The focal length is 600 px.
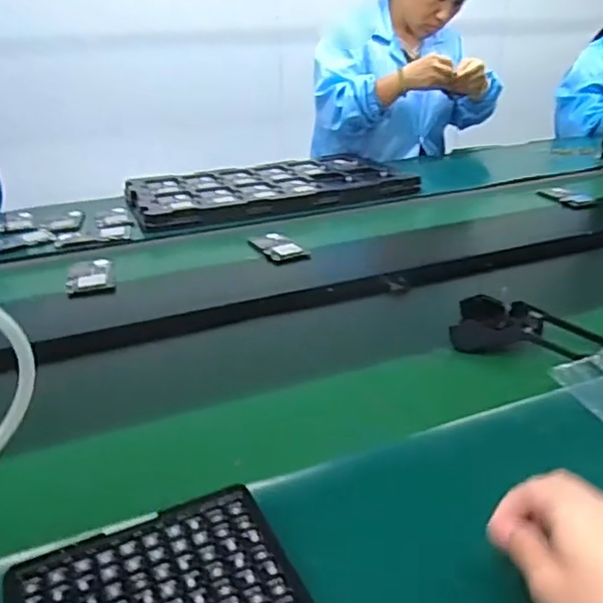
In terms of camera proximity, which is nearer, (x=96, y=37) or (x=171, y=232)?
(x=171, y=232)

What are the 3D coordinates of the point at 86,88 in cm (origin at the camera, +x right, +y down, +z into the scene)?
(-73.8, -73.1, 207.1)

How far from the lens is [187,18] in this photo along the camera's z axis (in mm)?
2246

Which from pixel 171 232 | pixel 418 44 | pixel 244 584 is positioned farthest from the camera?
pixel 418 44

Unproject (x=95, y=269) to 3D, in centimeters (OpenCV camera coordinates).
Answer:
(-32.2, -4.9, 94.3)

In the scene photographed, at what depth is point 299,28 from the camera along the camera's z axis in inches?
100.34

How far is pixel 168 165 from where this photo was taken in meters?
2.611

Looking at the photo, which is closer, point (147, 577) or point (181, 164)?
point (147, 577)

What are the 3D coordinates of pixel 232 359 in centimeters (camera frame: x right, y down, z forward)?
(-9.1, 7.6, 79.6)

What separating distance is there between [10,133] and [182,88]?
2.442 feet

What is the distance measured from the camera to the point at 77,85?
6.655ft

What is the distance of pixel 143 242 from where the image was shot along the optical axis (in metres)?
1.054

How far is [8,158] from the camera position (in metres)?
1.977

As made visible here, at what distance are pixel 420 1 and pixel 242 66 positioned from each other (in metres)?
1.142

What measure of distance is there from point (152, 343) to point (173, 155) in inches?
77.48

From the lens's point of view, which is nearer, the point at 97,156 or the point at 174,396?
the point at 174,396

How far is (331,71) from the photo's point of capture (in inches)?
60.23

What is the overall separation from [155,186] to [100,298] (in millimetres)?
507

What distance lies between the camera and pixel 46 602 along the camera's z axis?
361 mm

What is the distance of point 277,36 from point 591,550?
2.571m

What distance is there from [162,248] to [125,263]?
0.080m

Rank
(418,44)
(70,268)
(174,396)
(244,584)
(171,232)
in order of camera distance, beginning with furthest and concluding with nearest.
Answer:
1. (418,44)
2. (171,232)
3. (70,268)
4. (174,396)
5. (244,584)

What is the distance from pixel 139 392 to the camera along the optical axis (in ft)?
2.406
